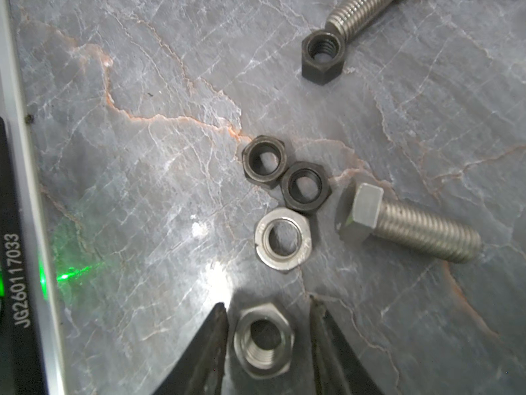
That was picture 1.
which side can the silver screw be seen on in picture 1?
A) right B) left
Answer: A) right
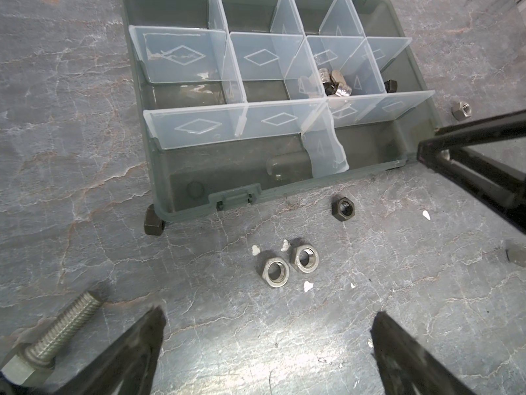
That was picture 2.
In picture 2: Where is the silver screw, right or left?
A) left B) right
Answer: A) left
